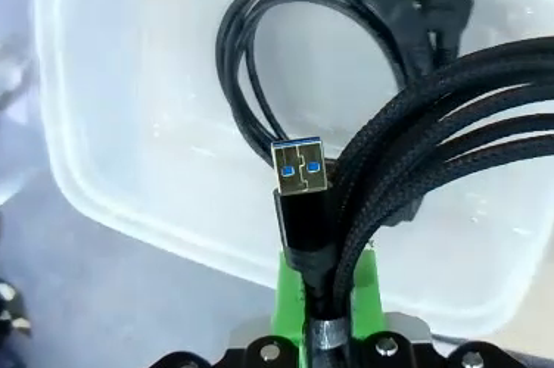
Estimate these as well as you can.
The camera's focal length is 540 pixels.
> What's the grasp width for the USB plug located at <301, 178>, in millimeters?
11 mm
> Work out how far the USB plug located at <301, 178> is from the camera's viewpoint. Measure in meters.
0.124 m
